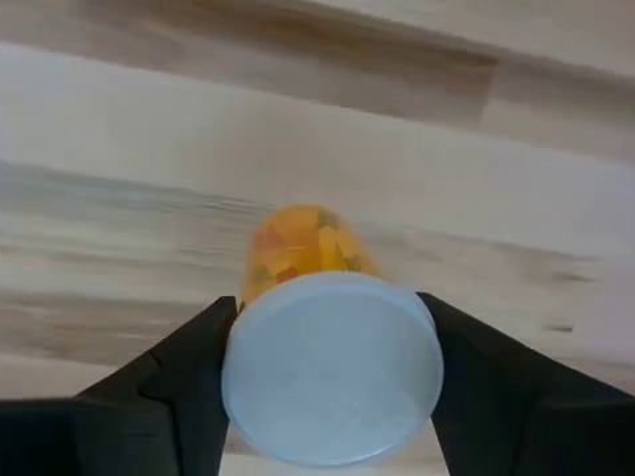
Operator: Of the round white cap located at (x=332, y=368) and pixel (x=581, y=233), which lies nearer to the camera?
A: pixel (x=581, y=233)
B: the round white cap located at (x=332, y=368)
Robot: B
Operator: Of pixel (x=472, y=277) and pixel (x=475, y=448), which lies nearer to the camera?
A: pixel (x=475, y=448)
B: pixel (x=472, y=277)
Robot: A
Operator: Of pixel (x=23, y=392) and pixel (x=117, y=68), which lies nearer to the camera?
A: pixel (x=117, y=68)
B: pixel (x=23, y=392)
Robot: A
